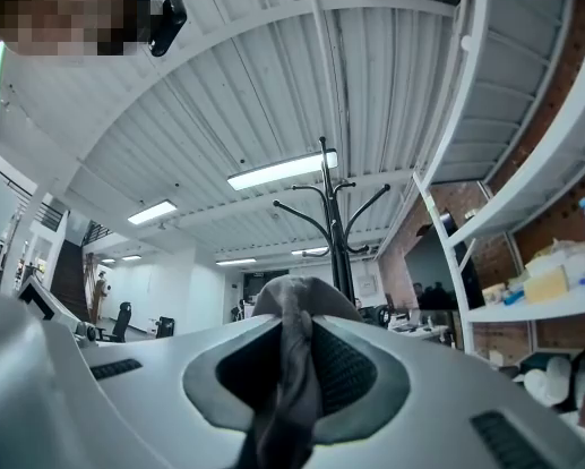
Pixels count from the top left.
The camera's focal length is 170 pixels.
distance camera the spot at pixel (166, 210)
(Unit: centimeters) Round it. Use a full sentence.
In camera coordinates, the spot at pixel (166, 210) has a depth of 213 cm.

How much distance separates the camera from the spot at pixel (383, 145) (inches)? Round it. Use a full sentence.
Relative to the camera, the spot at pixel (383, 145) sits at a depth of 72 in.

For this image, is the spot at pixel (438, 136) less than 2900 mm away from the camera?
Yes

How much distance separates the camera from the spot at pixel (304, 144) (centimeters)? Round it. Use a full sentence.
The camera sees the spot at pixel (304, 144) at a depth of 183 cm.

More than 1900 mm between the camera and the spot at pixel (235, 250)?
Yes

